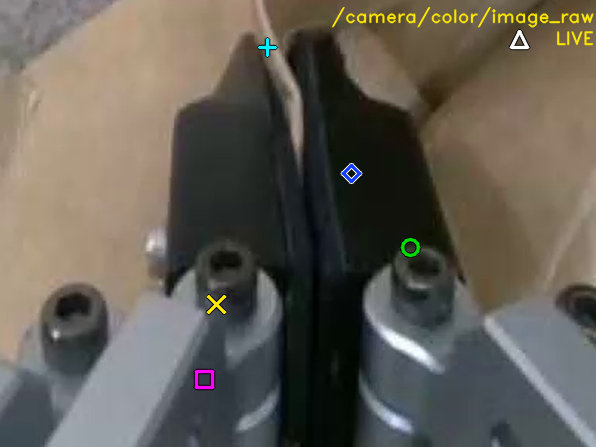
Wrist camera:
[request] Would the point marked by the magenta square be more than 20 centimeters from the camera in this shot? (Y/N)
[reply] N
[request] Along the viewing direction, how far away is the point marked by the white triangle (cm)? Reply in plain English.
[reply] That's 14.3 centimeters.
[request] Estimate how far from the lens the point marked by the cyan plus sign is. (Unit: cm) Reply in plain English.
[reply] Maybe 12.8 centimeters.
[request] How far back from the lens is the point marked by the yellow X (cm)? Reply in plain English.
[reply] I'd estimate 9.4 centimeters.
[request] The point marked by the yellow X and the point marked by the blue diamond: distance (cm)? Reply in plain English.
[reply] I get 2.8 centimeters.
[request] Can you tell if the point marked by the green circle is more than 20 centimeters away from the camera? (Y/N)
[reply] N
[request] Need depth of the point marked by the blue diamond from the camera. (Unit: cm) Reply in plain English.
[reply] About 11.1 centimeters.
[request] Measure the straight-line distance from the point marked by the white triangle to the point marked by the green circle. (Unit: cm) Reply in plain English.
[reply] 6.0 centimeters
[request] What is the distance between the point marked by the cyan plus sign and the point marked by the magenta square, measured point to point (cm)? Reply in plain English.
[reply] approx 5.6 centimeters
